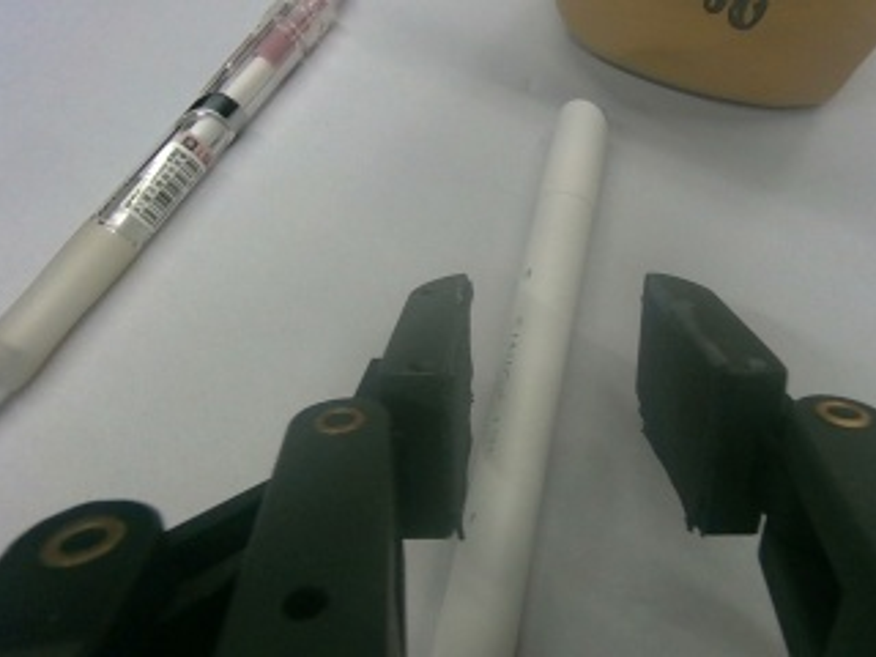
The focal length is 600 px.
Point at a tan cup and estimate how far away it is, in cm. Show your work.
Position in the image: (770, 53)
Edges: (595, 53), (869, 53)
Apparent size = 869 − 595 = 274 px
True size ≈ 6.0 cm
Depth = focal length × true size / apparent size = 600 × 6.0 / 274 = 13.1 cm
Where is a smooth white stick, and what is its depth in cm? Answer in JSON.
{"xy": [507, 472], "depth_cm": 10.9}
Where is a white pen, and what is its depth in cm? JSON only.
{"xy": [9, 351], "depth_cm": 12.1}
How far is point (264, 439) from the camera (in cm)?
11.8
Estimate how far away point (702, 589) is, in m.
0.102
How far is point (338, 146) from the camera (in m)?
0.148
